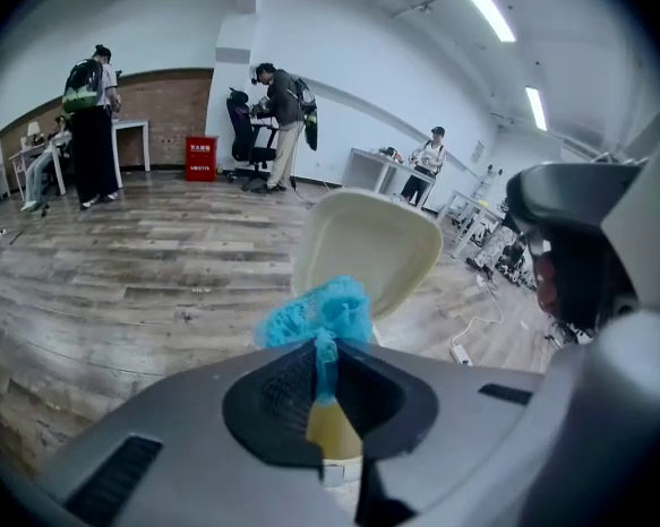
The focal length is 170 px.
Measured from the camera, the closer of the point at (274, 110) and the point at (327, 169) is the point at (274, 110).
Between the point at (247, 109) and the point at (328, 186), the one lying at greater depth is the point at (328, 186).
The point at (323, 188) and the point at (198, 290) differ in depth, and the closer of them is the point at (198, 290).
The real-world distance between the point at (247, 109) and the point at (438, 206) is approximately 424cm.
